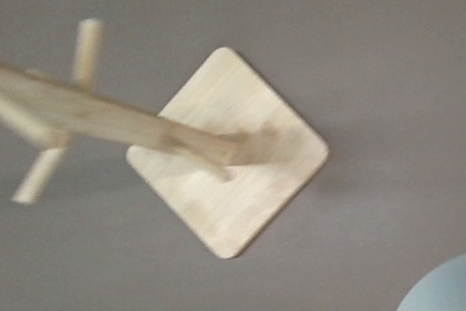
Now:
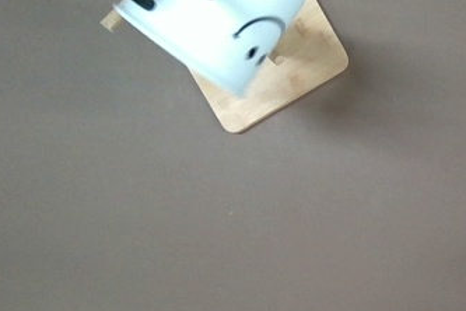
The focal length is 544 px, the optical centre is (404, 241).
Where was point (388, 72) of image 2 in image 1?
[374, 147]
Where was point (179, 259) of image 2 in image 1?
out of view
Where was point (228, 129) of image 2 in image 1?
[223, 256]
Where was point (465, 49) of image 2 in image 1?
[451, 99]
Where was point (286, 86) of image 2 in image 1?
[270, 194]
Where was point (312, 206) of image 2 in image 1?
out of view
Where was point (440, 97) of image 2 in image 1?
[437, 158]
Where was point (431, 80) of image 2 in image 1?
[423, 142]
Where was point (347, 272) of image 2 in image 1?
out of view
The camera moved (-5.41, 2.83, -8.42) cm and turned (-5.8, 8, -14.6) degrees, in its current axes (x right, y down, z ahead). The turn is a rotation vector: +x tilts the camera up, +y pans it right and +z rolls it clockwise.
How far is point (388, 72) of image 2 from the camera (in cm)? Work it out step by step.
Match in image 1: (374, 147)
Lens distortion: small
Without the rotation = (374, 147) rotated by (5.8, -8, 14.6) degrees = (329, 73)
Parallax in x = 329 - 388 = -59 px
Pixels from centre = 329 - 404 = -75 px
Depth = (focal length * move right - pixels from centre * move ahead) / parallax = (544 * (-5.41) - (-75) * (-8.42)) / (-59) = (-2943.04 - 631.5) / (-59) = -3574.54 / (-59) = 60.6 cm
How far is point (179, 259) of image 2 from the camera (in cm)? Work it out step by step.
Match in image 1: out of view, so can't triangulate
Depth: about 63.1 cm
